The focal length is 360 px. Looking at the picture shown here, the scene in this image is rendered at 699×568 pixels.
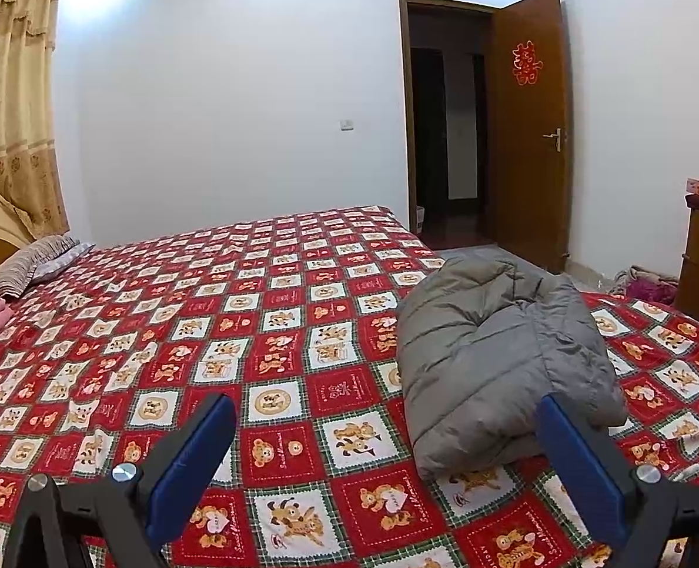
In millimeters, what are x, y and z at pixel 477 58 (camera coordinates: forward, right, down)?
(2561, 1044, -1947)

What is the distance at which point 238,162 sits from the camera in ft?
6.938

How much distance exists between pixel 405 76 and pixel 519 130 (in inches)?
35.63

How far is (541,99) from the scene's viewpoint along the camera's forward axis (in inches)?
76.07

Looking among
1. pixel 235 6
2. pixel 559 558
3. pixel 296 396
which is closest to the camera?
pixel 559 558

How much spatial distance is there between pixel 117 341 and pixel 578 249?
2.415m

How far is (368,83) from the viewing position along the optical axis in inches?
83.28

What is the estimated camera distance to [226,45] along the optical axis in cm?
184.1

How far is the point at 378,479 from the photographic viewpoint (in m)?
0.328

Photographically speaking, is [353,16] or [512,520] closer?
[512,520]

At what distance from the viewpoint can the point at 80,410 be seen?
440 mm

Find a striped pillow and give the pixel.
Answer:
(30, 265)

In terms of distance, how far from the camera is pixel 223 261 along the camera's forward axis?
3.550 feet

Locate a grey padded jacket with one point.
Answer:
(502, 356)

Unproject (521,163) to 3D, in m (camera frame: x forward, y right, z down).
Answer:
(2.321, 1.223, -0.882)

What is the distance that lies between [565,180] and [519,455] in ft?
7.145

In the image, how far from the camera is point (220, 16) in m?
1.752

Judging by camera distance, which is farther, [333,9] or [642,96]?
[333,9]

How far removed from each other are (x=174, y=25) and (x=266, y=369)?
2354mm
